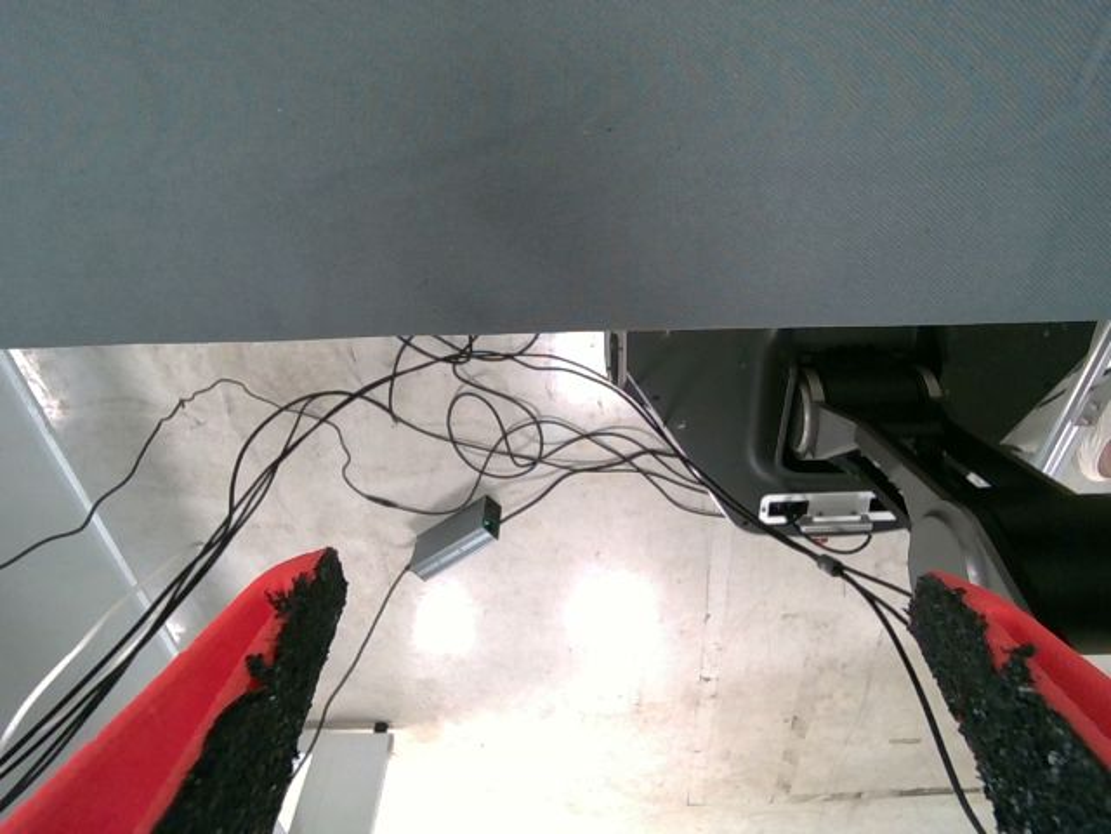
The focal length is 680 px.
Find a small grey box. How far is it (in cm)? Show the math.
Position in the image: (473, 529)
Edges: (410, 565), (501, 510)
Apparent size = √((501 - 410)² + (565 - 510)²) = 106 px
Actual size ≈ 22.1 cm
Distance from the camera = focal length · actual size / apparent size = 680 · 22.1 / 106 = 141.8 cm
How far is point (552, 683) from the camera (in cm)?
182.7
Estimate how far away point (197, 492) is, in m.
1.432
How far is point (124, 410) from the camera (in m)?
1.315
